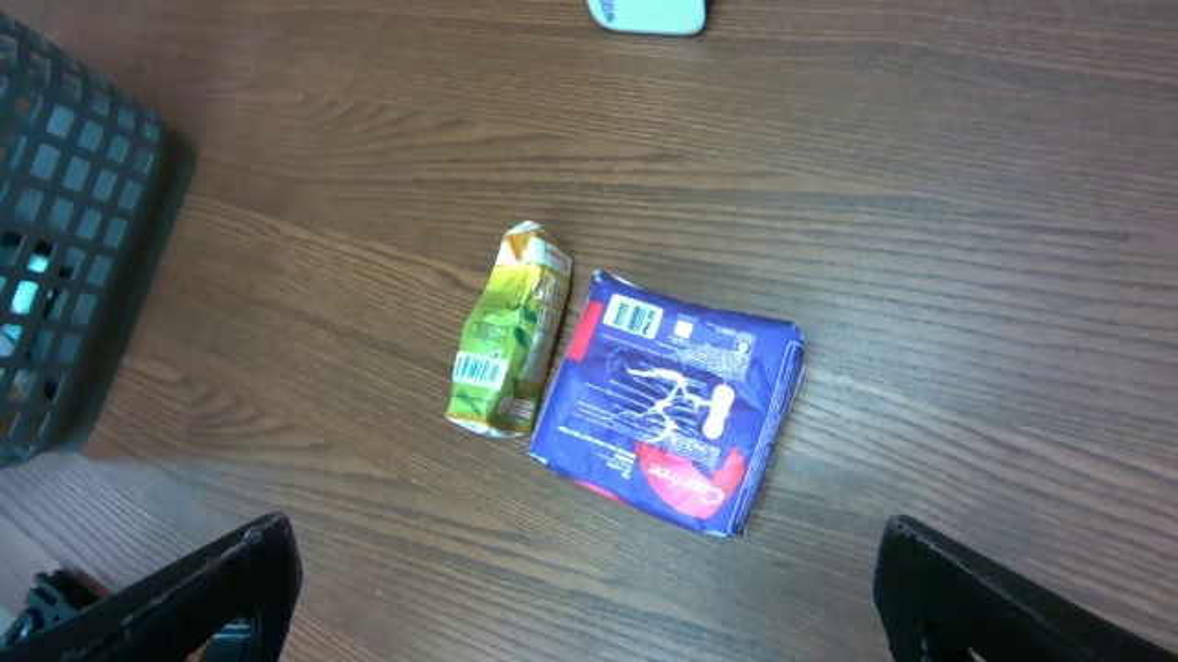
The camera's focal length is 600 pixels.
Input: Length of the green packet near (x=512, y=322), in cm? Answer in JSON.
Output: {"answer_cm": 14.0}
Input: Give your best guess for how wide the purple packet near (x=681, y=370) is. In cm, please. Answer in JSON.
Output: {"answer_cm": 12.5}
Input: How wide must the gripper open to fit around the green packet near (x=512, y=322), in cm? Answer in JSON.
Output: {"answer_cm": 5.8}
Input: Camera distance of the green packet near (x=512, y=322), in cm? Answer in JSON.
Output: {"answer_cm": 37.9}
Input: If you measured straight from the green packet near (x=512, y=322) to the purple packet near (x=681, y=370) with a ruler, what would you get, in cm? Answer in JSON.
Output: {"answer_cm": 11.4}
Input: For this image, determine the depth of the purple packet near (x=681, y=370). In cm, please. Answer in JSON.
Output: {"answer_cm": 32.8}
